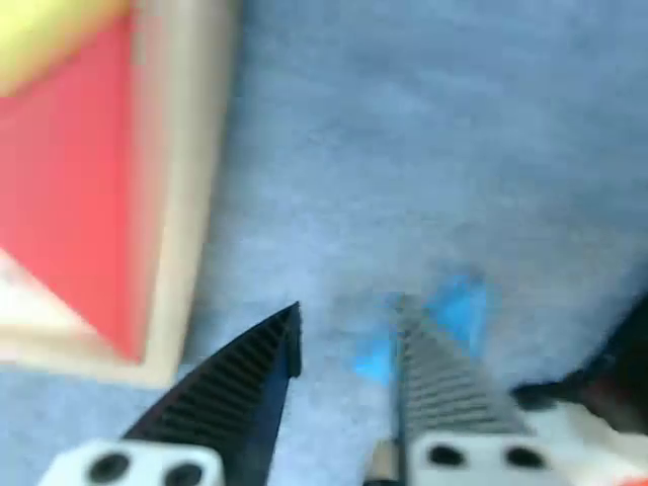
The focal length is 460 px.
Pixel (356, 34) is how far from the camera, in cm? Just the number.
7.5

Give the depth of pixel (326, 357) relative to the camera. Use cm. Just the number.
12.6

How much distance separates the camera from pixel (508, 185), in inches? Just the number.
3.7

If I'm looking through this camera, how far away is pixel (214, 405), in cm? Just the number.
9.0

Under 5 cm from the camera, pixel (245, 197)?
no

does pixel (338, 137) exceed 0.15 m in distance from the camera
no

